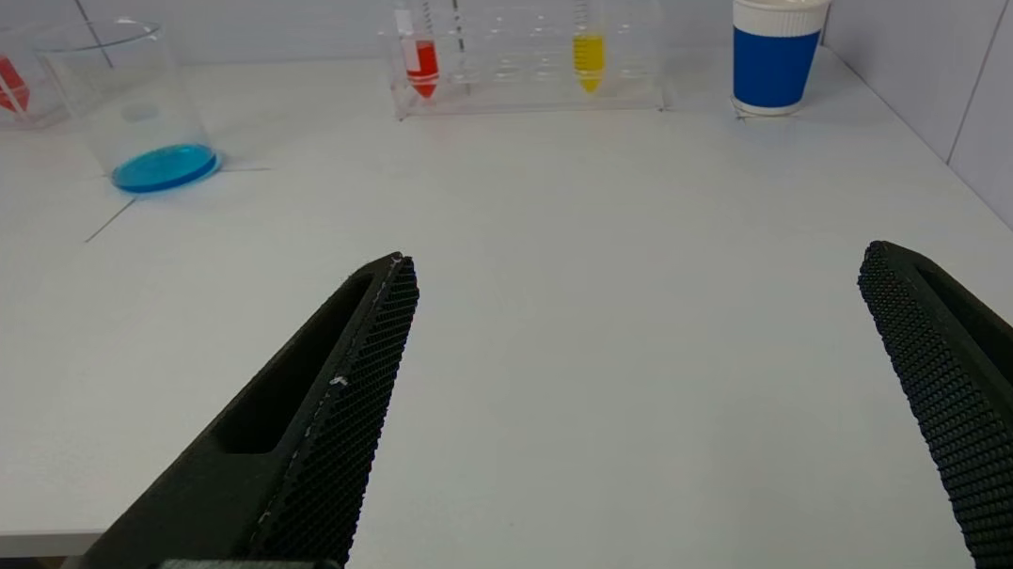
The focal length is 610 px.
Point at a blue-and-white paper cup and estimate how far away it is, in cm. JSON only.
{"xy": [781, 9], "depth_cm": 45.6}
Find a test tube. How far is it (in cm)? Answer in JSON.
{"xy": [589, 56], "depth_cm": 51.4}
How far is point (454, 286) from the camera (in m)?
0.35
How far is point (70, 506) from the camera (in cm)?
24.6
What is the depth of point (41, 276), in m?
0.37
